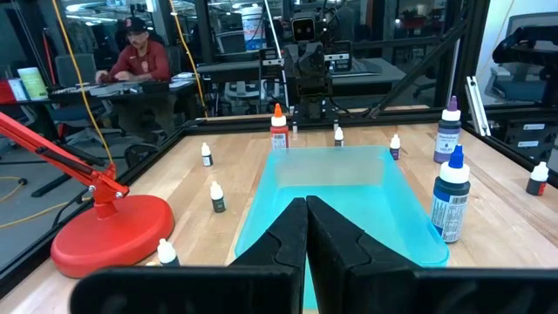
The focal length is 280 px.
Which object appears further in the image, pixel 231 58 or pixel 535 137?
pixel 231 58

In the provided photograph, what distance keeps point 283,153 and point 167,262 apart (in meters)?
0.232

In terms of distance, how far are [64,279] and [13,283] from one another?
2.10 inches

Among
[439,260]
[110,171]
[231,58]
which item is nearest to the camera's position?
[439,260]

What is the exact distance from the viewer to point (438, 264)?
22.8 centimetres

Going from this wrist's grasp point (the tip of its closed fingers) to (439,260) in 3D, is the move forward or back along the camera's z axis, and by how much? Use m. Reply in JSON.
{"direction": "forward", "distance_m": 0.125}

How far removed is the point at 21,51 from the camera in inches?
116.89

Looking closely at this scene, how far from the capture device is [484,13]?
608 mm

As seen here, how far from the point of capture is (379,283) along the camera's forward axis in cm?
4.6

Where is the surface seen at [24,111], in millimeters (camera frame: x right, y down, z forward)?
(-2298, -435, 2499)

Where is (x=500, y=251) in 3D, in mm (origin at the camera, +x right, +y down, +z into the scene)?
(246, 104, 315)

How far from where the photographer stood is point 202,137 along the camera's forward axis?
2.523 feet

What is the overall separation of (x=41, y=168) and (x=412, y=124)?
3.664m

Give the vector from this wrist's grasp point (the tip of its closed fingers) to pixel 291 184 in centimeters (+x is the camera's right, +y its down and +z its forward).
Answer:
(0.7, 2.3, 37.6)

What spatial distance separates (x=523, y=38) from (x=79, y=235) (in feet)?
3.684

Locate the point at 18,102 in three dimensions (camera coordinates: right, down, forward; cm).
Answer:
(-196.1, -42.8, 208.5)

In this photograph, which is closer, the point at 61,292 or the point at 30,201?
the point at 61,292

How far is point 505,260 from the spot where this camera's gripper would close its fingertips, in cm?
31.6

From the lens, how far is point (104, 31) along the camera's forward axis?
3.178 m

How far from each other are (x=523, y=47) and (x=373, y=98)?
436 mm

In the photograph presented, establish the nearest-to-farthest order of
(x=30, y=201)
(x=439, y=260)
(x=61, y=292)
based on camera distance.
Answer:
1. (x=439, y=260)
2. (x=61, y=292)
3. (x=30, y=201)

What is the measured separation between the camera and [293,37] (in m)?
0.568

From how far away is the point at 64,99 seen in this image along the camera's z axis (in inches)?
79.52

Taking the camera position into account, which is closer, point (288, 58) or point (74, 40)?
point (288, 58)

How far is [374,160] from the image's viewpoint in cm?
44.8

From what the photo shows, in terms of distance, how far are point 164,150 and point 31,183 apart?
2885mm

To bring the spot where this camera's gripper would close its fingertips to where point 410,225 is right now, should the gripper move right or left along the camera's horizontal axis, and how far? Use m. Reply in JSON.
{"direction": "right", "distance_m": 0.135}
